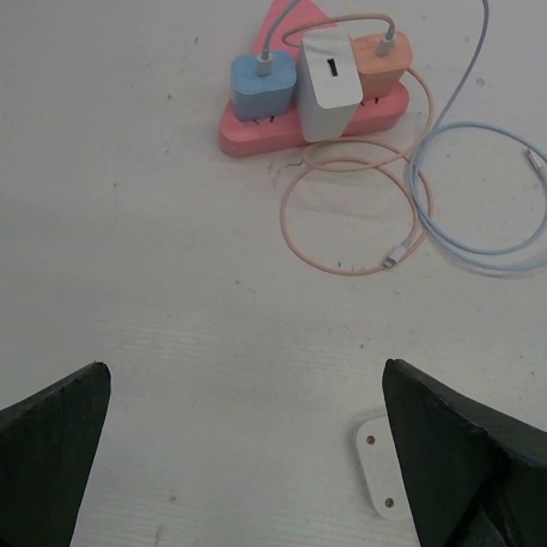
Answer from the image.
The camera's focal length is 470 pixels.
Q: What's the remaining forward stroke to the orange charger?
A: 243 millimeters
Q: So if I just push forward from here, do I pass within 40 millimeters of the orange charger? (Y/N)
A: N
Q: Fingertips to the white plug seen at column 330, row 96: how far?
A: 213 millimeters
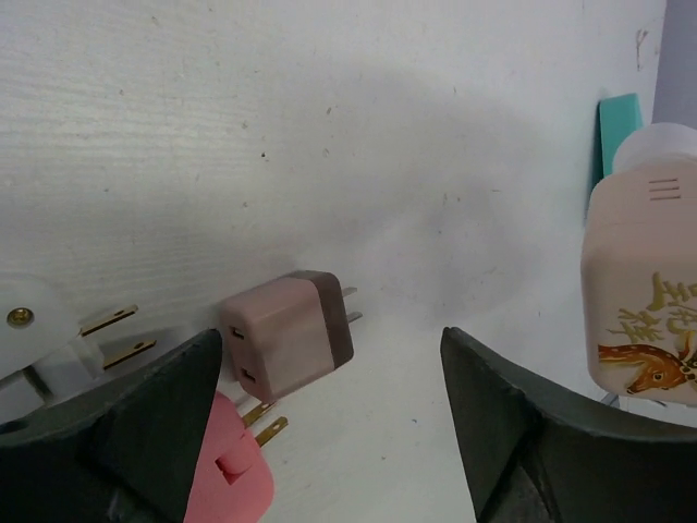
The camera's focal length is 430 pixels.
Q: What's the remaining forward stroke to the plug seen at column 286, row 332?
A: 6 millimeters
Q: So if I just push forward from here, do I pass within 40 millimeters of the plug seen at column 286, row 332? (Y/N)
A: Y
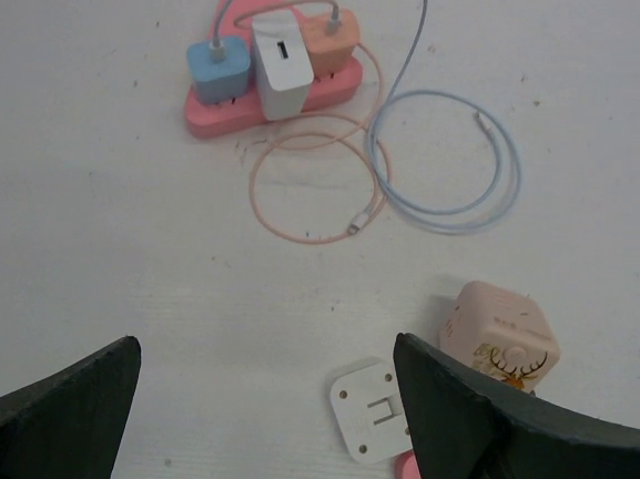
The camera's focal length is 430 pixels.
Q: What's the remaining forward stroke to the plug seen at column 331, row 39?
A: 245 millimeters
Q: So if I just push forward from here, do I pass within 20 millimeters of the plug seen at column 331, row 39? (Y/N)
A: N
